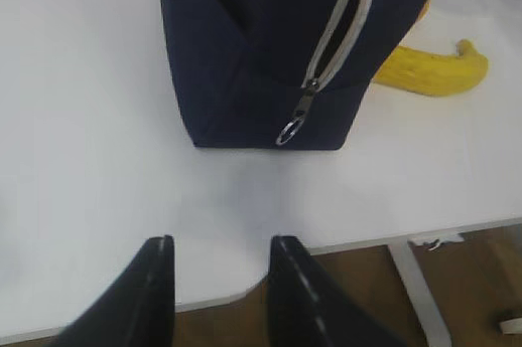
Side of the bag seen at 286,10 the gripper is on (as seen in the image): left
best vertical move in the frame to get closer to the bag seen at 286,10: up
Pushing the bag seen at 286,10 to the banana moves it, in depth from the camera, farther
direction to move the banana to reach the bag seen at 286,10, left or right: left
